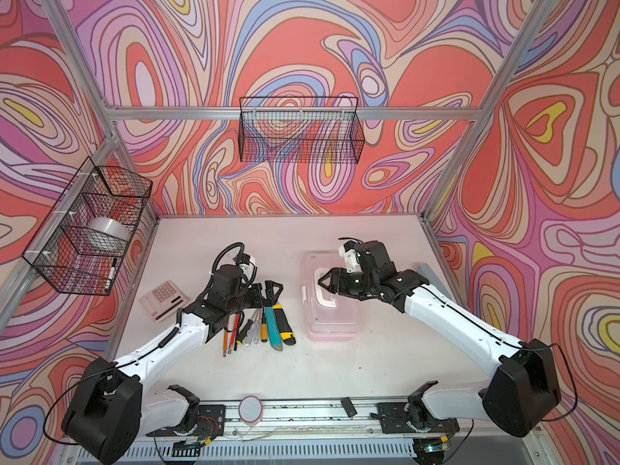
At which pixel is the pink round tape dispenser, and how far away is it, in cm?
(251, 410), 71.5 cm
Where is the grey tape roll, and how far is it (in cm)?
(105, 226), 75.5 cm
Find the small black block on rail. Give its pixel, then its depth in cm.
(350, 410), 76.1 cm
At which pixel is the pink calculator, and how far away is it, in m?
(163, 300), 0.952 m
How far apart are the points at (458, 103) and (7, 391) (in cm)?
141.8
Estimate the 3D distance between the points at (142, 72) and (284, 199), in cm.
65.7
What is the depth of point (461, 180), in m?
1.056
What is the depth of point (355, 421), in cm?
75.5
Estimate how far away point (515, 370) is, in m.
0.408
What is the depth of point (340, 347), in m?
0.873
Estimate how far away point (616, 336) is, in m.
0.563
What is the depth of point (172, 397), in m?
0.611
